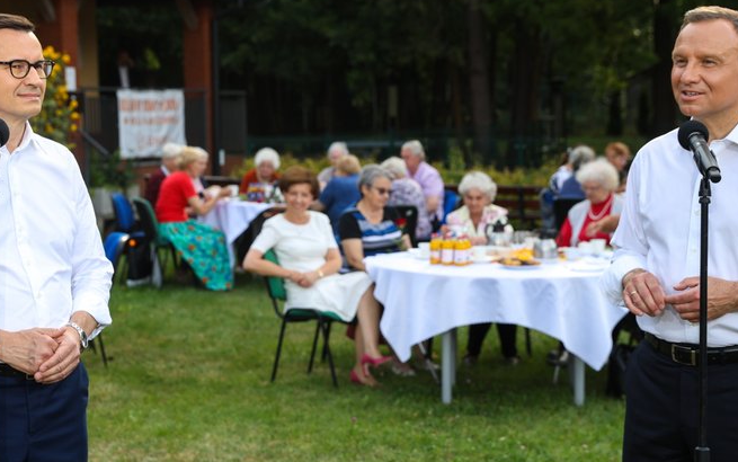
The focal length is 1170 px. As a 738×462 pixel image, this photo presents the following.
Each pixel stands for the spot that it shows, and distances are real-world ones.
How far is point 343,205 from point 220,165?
379 inches

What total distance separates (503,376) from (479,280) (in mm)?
1352

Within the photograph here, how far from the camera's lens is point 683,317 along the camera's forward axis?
2.99 m

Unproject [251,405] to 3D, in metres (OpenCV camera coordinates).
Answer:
(-0.72, 1.07, 7.20)

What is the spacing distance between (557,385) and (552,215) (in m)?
3.68

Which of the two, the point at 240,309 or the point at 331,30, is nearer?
the point at 240,309

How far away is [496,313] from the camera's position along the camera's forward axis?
22.9 ft

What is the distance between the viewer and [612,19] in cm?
3015

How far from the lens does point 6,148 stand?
2997 mm

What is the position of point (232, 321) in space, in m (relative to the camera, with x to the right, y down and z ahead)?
(-1.17, 0.78, 10.06)

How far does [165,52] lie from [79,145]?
16.0m

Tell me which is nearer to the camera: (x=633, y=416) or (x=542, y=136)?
(x=633, y=416)

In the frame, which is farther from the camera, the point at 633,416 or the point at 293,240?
the point at 293,240

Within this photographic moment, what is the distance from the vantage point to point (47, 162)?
10.1 ft

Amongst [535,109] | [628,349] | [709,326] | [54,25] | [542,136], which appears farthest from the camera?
[535,109]

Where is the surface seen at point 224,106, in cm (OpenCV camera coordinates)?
(-262, -226, 2130)

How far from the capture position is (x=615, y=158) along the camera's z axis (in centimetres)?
1214

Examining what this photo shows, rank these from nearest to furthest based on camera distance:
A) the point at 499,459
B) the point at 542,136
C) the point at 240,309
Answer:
the point at 499,459
the point at 240,309
the point at 542,136

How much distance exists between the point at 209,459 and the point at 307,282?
6.64 ft

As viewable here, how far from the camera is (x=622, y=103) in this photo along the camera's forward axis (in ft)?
191

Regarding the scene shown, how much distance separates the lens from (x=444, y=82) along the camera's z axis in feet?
113

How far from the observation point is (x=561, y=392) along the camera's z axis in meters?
7.58

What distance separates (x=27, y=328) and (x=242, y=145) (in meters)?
18.6
